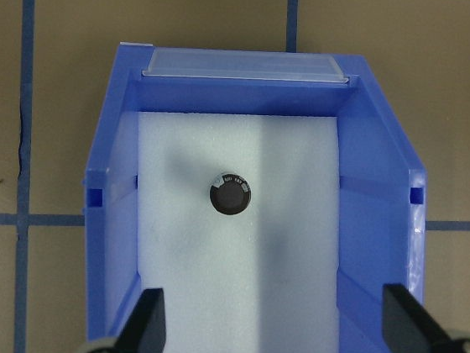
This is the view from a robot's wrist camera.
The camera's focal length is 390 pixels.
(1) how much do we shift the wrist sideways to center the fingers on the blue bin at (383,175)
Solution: right: 9.1 centimeters
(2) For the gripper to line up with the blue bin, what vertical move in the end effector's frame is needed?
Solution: up: 3.2 centimeters
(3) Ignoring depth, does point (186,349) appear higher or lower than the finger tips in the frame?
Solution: lower
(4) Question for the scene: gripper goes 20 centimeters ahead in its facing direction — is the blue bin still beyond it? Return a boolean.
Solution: false
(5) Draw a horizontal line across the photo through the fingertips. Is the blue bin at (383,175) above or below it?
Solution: above
